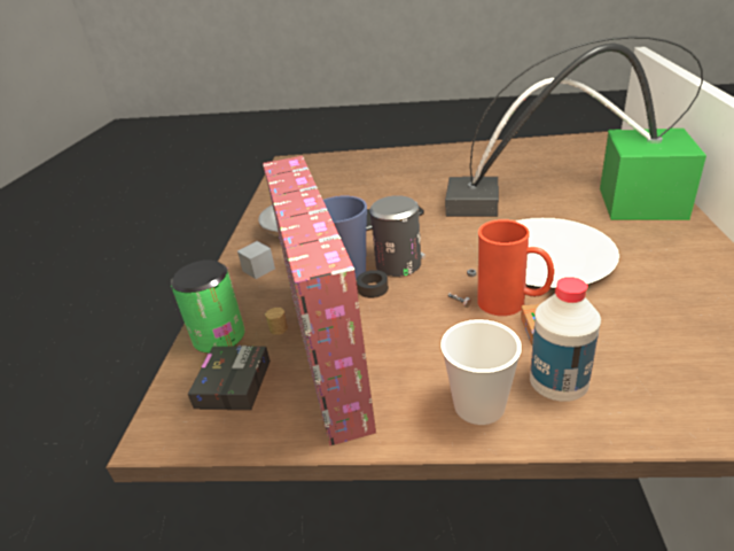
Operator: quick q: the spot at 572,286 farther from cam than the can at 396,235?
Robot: no
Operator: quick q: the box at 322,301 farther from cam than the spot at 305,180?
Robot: no
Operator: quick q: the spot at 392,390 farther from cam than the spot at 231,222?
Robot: no
